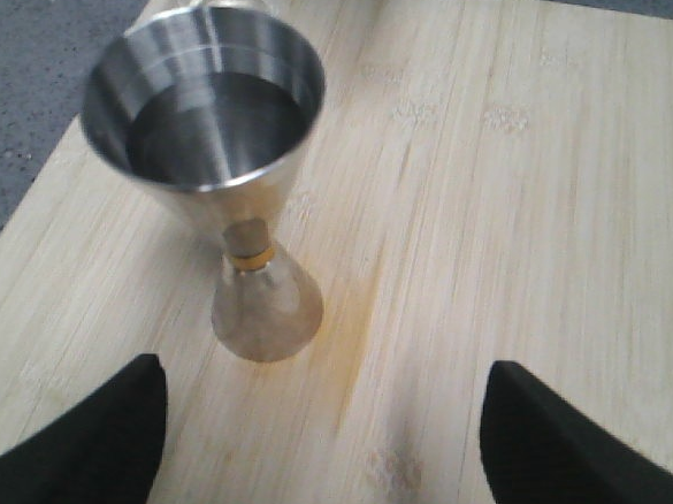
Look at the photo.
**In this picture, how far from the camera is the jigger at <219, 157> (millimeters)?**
Approximately 128mm.

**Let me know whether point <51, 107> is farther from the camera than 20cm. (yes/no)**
yes

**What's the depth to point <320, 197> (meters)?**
0.232m or so.

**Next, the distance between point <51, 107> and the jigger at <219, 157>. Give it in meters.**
It comes to 0.196m.

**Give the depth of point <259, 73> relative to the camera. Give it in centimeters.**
Close to 13.3cm.

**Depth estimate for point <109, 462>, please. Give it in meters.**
0.086m or so.

